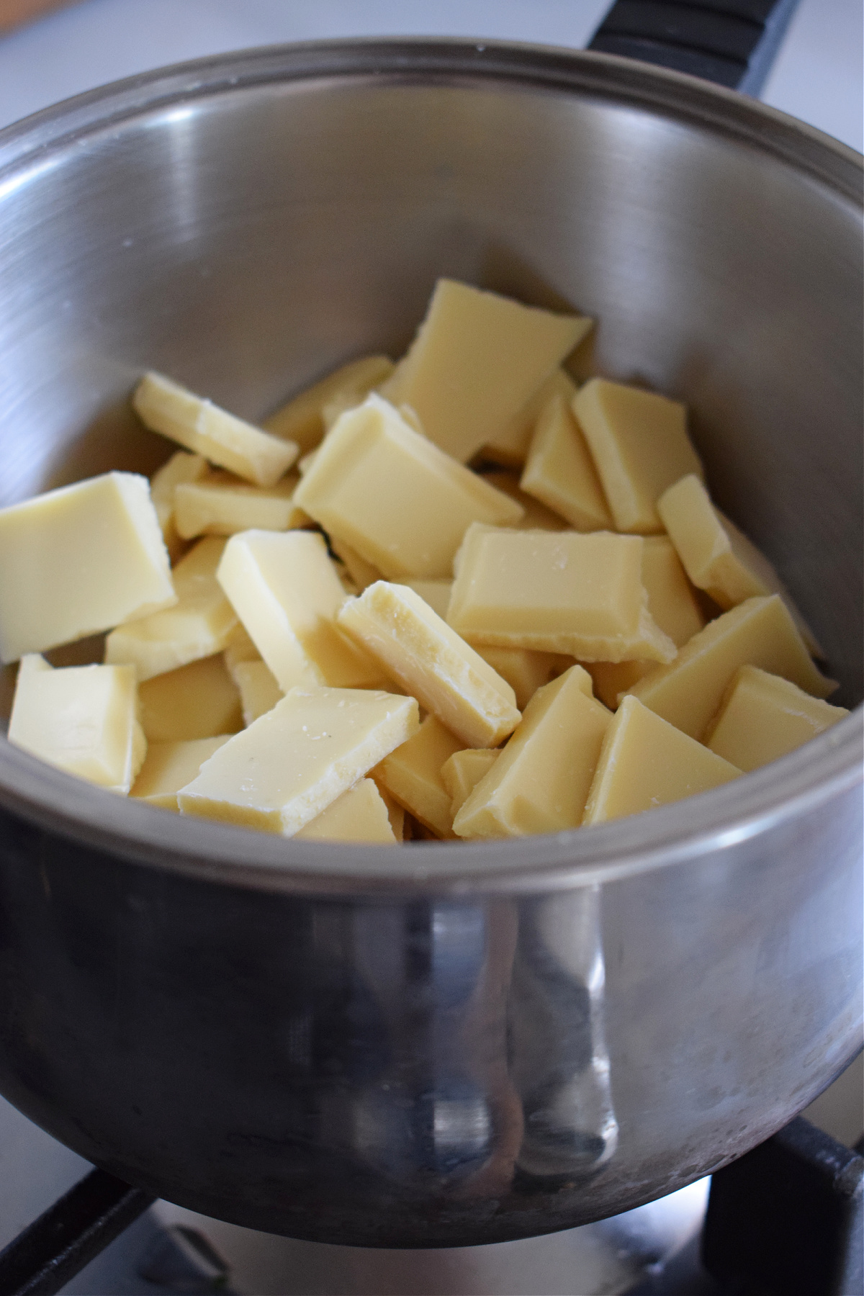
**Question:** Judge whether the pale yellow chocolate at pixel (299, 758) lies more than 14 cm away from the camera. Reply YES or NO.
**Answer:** YES.

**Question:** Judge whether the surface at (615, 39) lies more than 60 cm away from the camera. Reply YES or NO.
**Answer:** NO.

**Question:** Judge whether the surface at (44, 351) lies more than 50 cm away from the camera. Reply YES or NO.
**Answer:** NO.

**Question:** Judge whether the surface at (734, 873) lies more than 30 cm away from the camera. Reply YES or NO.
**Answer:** NO.

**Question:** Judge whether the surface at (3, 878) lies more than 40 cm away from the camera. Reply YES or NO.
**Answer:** NO.

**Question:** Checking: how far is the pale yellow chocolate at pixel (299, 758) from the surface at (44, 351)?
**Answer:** 11.3 cm.

